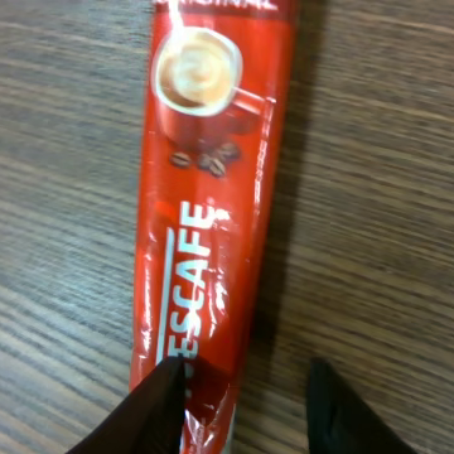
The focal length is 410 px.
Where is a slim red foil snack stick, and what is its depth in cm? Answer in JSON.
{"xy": [220, 62], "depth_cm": 7.9}
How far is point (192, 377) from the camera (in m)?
0.09
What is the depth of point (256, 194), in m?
0.08
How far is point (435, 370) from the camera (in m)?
0.09
